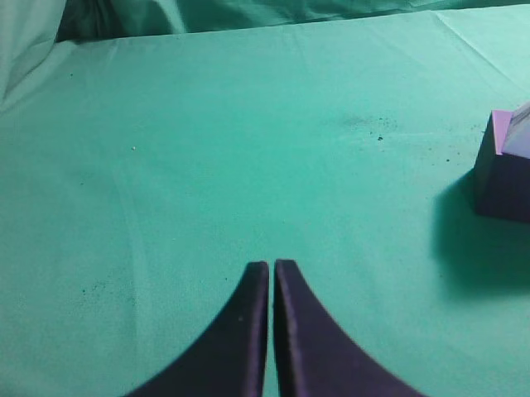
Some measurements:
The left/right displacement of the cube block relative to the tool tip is 169 millimeters to the right.
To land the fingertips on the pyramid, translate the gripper 177 millimeters to the right, 2 millimeters up and 185 millimeters forward.
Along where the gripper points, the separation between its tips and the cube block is 179 millimeters.
